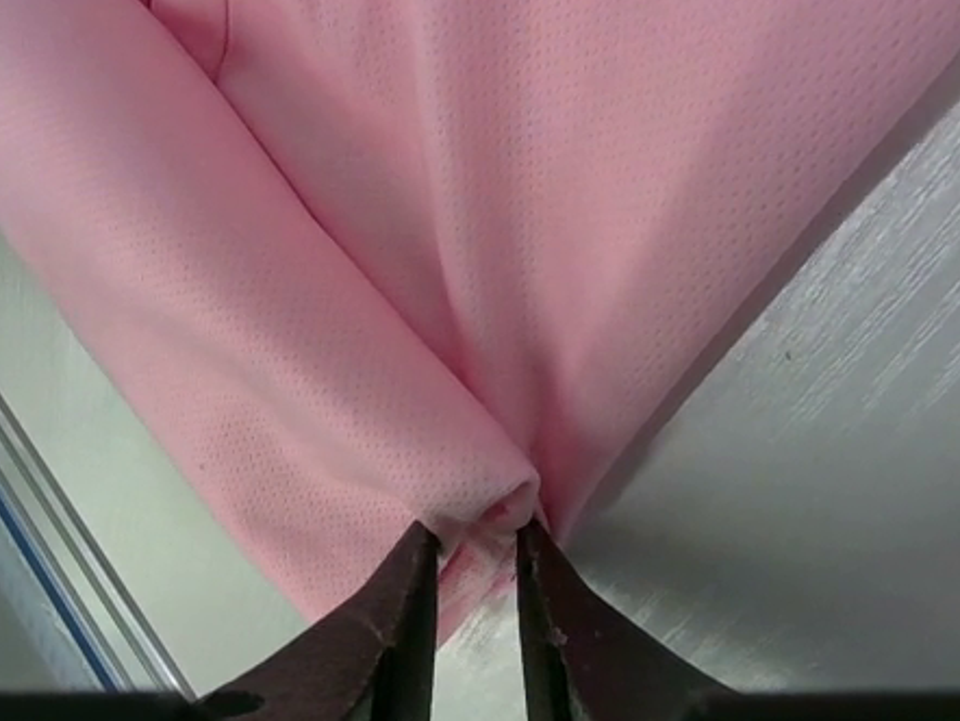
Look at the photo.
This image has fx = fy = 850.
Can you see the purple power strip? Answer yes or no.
no
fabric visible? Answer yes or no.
yes
